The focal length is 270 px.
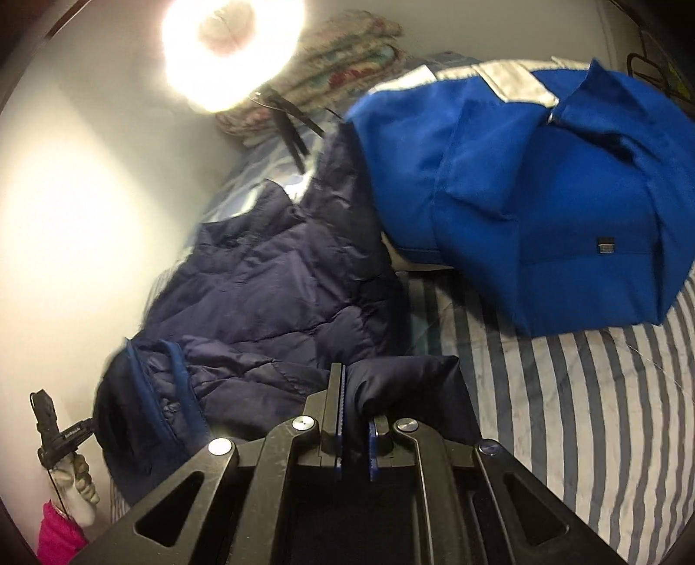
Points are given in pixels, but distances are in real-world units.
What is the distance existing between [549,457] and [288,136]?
0.595m

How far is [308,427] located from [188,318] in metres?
0.331

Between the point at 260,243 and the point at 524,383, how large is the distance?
0.321 meters

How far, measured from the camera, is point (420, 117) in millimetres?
173

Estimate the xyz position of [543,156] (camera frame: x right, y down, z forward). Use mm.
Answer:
(123, -92, 115)

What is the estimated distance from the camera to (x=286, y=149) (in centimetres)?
57.7

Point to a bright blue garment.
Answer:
(542, 196)

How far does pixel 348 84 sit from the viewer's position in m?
0.675

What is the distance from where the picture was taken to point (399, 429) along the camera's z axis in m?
0.078

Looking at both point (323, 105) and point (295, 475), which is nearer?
point (295, 475)

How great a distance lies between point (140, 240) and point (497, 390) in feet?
2.658

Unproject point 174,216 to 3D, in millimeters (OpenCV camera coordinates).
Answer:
(-540, -267, 676)

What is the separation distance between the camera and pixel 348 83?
0.684 meters

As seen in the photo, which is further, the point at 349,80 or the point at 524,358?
the point at 349,80

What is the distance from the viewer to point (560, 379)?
0.133 meters

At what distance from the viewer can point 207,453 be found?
0.060 meters

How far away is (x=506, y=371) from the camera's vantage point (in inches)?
6.19

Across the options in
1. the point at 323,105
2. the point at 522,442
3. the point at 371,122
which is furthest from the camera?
the point at 323,105
